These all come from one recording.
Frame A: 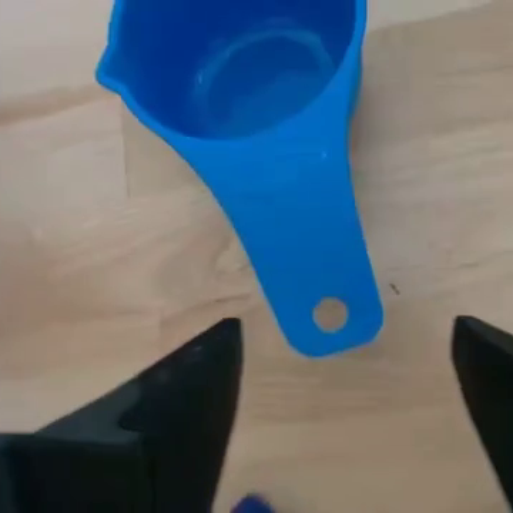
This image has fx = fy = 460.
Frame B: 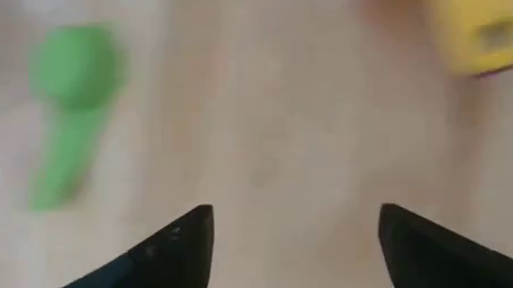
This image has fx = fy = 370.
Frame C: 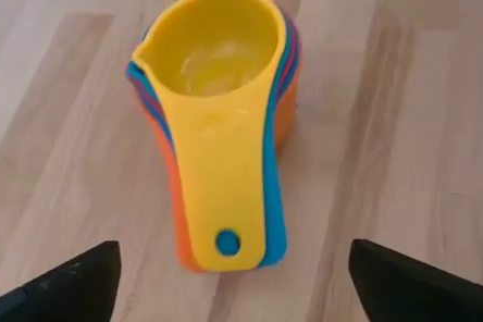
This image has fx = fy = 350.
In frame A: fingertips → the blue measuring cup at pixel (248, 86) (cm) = 12
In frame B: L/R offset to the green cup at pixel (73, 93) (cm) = left: 14
